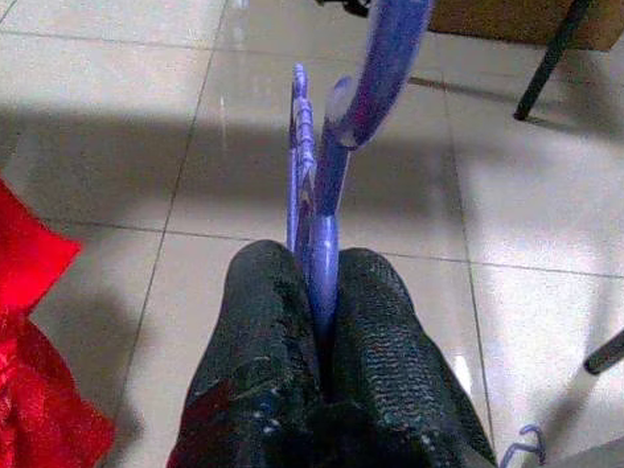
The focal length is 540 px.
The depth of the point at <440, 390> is 6.3 centimetres.
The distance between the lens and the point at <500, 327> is 85.8 centimetres.
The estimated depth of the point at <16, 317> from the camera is 34.2 centimetres.
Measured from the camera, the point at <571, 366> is 83.1 centimetres away.
